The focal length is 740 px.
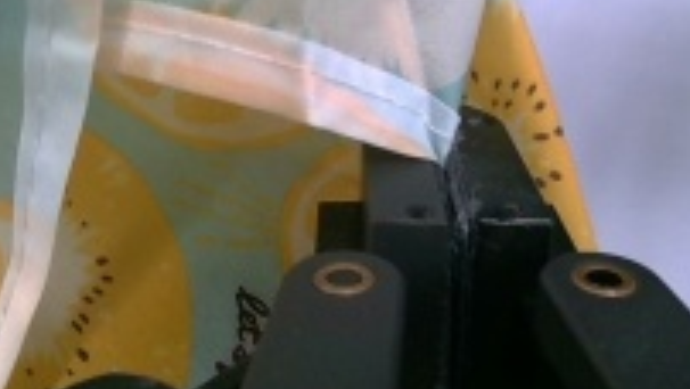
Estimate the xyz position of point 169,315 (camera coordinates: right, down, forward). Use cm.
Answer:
(-3.6, 2.5, 15.4)

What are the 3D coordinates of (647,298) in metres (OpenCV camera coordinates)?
(0.029, 0.010, 0.072)

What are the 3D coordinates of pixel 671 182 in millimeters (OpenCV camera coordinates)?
(120, -5, 271)

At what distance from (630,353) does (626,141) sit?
0.738 feet

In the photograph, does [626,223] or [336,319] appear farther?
[626,223]

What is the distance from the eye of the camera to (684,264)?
0.259m

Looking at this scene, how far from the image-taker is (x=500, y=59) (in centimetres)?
13.0

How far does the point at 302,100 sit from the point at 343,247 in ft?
0.065

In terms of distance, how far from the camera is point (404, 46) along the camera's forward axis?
10.6 cm

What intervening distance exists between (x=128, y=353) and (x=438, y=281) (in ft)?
0.316

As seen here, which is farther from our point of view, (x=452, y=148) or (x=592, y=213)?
(x=592, y=213)

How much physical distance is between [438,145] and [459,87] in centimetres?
1.7

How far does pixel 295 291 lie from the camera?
0.241 feet

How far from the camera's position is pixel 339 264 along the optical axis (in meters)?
0.077

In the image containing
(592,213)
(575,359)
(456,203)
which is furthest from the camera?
(592,213)

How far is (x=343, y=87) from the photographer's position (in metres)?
0.099

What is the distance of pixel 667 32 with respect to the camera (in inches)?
11.83

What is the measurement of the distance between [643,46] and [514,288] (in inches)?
9.52

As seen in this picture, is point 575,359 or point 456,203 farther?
point 456,203

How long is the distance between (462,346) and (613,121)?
8.27 inches

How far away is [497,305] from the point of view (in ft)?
0.281

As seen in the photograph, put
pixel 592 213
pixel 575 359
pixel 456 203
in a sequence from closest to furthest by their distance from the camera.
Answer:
pixel 575 359 < pixel 456 203 < pixel 592 213

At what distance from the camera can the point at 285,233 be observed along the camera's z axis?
138 mm
